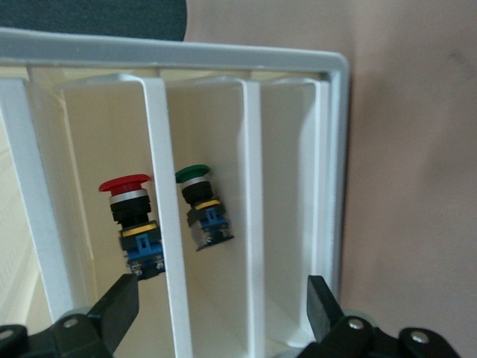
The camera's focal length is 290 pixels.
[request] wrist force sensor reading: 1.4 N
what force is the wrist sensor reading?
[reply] 1.4 N
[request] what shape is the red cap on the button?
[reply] it's round and flared, like a mushroom top.
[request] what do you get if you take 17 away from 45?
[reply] 45 minus 17 is 28.
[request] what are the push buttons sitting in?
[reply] a white tray with dividers
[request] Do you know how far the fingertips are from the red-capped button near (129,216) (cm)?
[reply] Approximately 10.6 centimetres.
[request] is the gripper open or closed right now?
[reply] the gripper is open.
